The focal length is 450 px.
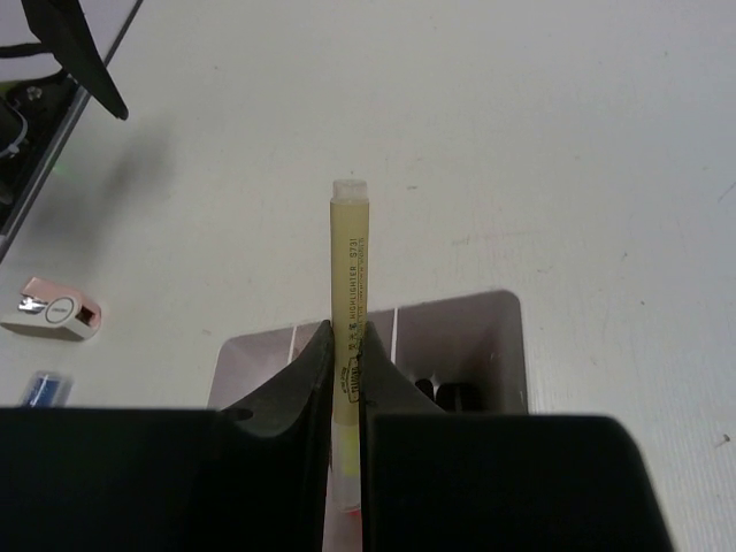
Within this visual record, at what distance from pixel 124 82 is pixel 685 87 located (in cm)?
54.3

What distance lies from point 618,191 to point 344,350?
0.291m

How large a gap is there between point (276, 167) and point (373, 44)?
0.586 ft

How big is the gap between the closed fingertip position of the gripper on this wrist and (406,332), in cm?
6.3

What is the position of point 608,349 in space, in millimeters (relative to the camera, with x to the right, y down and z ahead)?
(152, 42, 282)

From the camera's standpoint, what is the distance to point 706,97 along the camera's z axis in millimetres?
368

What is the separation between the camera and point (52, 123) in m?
0.450

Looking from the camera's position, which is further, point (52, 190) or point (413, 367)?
point (52, 190)

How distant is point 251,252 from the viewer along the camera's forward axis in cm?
35.2

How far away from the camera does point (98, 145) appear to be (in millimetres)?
436

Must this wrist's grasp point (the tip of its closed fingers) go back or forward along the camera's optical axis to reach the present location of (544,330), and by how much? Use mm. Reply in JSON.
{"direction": "forward", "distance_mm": 144}

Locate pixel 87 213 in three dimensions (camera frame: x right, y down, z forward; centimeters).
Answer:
(-24.7, -6.1, 39.3)

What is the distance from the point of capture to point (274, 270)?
13.44 inches

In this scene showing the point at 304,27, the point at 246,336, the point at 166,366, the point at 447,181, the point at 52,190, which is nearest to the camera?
the point at 246,336

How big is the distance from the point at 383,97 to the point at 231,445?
0.421 m

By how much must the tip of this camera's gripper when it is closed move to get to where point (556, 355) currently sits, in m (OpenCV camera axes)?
(0.125, 0.030, 0.135)

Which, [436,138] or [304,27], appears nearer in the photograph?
[436,138]

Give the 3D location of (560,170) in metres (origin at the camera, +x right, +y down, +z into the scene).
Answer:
(0.150, -0.088, 0.351)

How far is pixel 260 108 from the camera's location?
431 mm

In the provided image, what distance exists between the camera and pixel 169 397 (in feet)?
0.995

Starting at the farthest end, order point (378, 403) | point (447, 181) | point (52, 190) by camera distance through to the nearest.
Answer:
point (52, 190) > point (447, 181) > point (378, 403)

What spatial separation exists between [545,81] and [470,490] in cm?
44.5

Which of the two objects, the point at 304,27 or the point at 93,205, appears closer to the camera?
the point at 93,205

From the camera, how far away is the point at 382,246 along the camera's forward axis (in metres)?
0.340

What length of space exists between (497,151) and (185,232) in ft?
0.869

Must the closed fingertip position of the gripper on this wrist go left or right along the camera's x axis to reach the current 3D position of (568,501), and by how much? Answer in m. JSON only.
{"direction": "right", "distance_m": 0.020}

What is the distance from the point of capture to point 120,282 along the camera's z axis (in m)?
0.354
